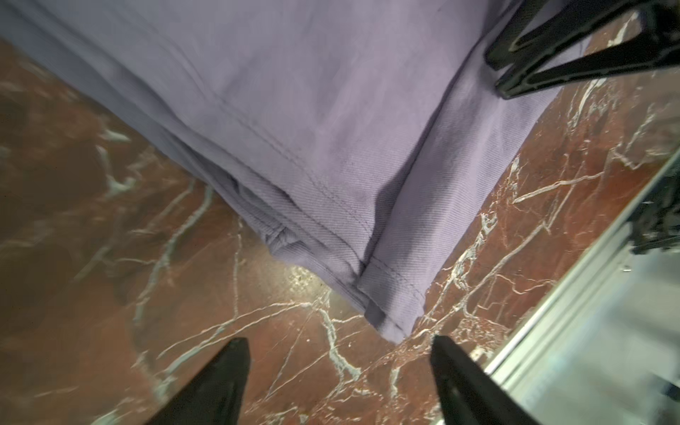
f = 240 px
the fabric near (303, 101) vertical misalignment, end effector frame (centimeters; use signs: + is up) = 8.0
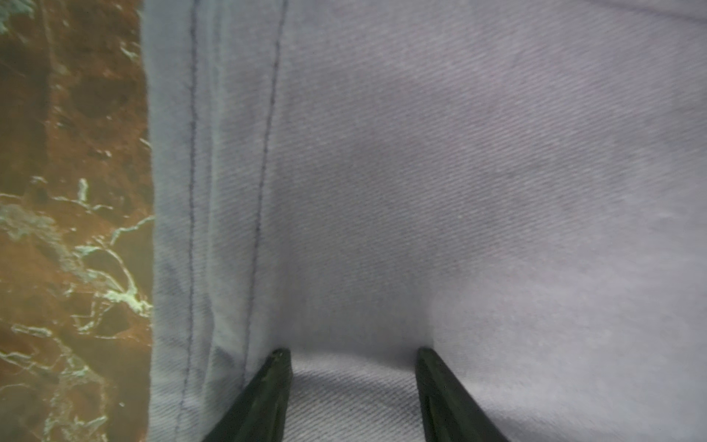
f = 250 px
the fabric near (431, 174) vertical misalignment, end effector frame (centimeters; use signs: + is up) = 6.1
